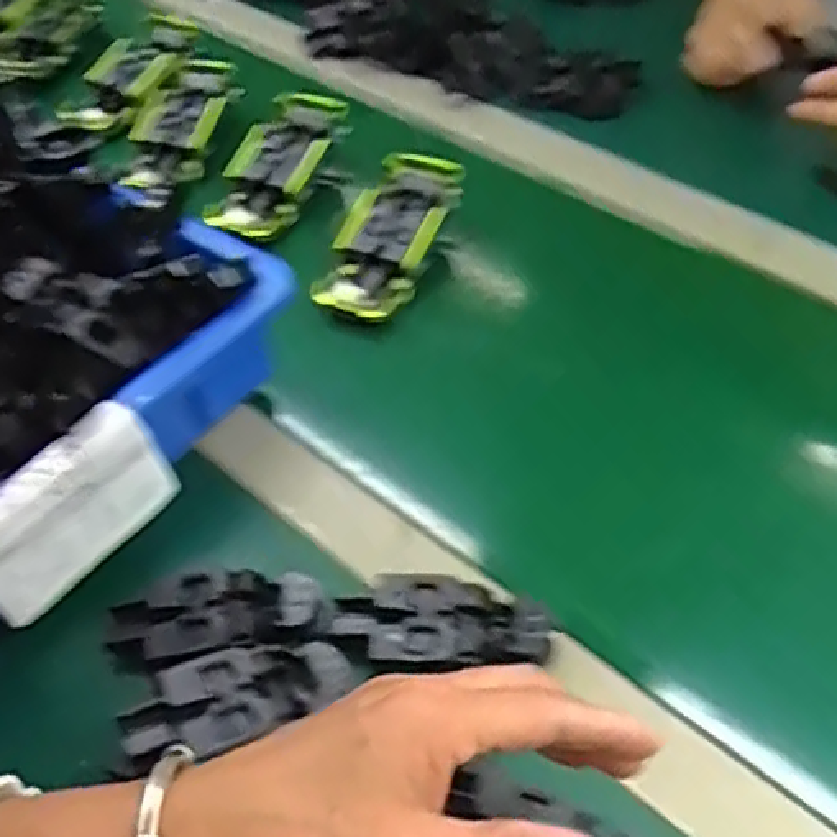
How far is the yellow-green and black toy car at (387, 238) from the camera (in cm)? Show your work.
Edges: (428, 154), (348, 316)
Actual span ≈ 12.1 cm
Span in the image = sqrt((428 - 348)^2 + (316 - 154)^2) = 181 px
Focal length ≈ 920 px
Depth = focal length * actual span / span in the image = 920 * 12.1 / 181 = 61.5 cm
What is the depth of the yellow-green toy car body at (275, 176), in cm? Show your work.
Edges: (310, 92), (239, 237)
Actual span ≈ 11.8 cm
Span in the image = sqrt((310 - 239)^2 + (237 - 92)^2) = 161 px
Depth = focal length * actual span / span in the image = 920 * 11.8 / 161 = 67.4 cm
